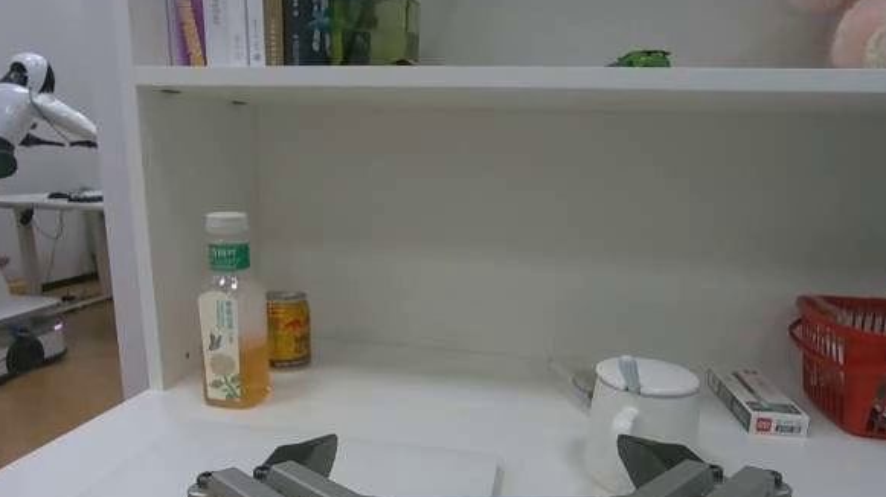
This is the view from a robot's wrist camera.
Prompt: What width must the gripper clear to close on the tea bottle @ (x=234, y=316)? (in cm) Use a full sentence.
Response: The physical width of the tea bottle @ (x=234, y=316) comes out to 6.7 cm.

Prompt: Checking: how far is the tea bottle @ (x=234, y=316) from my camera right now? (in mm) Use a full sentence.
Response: The estimated depth of the tea bottle @ (x=234, y=316) from the camera is 601 mm.

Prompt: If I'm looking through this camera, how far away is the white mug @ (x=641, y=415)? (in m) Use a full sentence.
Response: The white mug @ (x=641, y=415) sits 0.466 m from the camera.

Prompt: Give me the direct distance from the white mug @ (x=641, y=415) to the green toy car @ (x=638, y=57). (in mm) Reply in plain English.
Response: Straight-line distance, the white mug @ (x=641, y=415) to the green toy car @ (x=638, y=57): 328 mm.

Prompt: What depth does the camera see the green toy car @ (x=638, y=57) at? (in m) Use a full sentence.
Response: The estimated depth of the green toy car @ (x=638, y=57) from the camera is 0.551 m.

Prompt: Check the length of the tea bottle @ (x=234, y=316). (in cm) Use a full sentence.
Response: At its longest, the tea bottle @ (x=234, y=316) measures roughly 20.4 cm.

